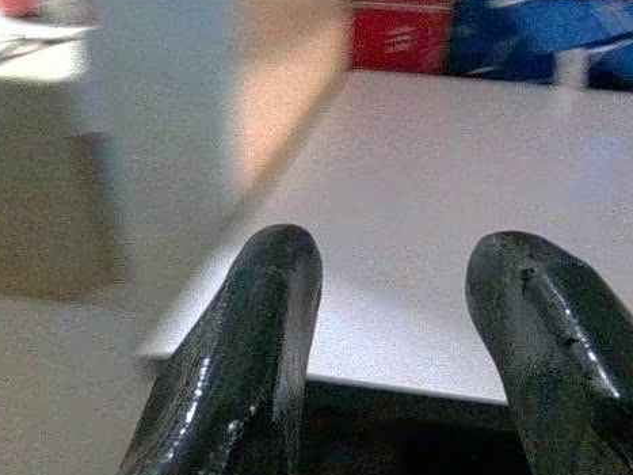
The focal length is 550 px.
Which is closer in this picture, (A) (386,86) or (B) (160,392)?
(B) (160,392)

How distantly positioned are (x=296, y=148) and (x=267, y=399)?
17.65 inches

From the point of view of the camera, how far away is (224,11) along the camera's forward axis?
0.334 metres

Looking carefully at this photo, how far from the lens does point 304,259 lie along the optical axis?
0.292 ft

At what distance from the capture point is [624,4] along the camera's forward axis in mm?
807

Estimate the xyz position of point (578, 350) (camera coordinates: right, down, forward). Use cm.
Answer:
(3.1, 1.3, 6.4)

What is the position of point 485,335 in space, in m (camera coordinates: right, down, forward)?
(0.030, 0.018, 0.097)

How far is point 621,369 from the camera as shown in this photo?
0.060 meters

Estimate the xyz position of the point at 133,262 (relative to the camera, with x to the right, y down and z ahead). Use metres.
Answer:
(-0.139, 0.019, 0.432)

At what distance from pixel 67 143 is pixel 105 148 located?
27 millimetres

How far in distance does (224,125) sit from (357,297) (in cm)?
15.2

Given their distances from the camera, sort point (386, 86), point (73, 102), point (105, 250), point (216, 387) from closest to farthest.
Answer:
point (216, 387) → point (73, 102) → point (105, 250) → point (386, 86)

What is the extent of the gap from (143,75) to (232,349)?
0.330m

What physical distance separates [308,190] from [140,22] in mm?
158

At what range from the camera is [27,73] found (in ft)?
1.246

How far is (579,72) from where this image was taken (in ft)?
2.587

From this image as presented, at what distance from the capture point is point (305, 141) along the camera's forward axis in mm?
515

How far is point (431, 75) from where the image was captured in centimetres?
79.7

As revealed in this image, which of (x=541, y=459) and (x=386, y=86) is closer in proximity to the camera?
(x=541, y=459)

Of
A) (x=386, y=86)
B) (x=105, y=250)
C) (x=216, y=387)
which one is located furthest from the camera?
(x=386, y=86)

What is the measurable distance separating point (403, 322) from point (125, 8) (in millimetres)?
249

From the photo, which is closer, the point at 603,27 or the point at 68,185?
the point at 68,185

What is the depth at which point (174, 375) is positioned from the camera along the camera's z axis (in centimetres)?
6.5
